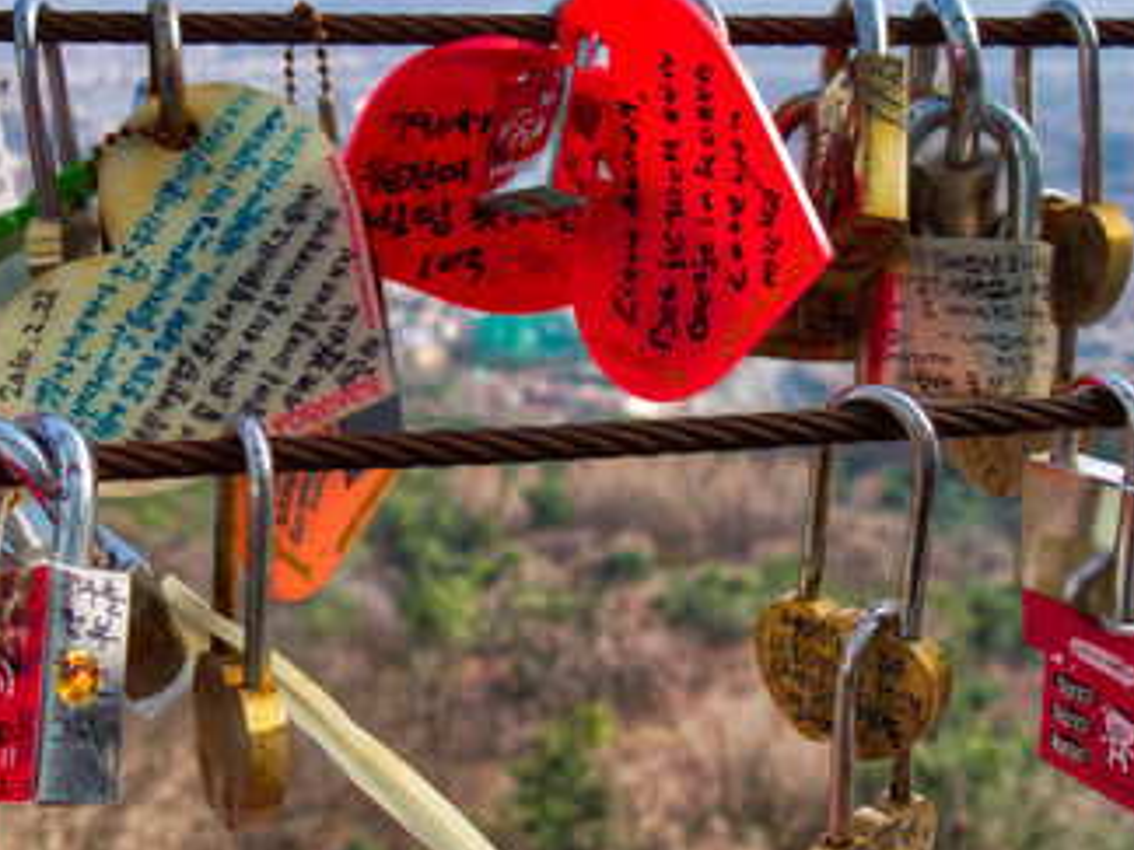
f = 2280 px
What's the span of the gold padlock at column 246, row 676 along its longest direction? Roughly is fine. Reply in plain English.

Somewhere around 7 centimeters.

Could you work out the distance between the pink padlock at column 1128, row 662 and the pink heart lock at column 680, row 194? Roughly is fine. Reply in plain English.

That's roughly 12 centimeters.

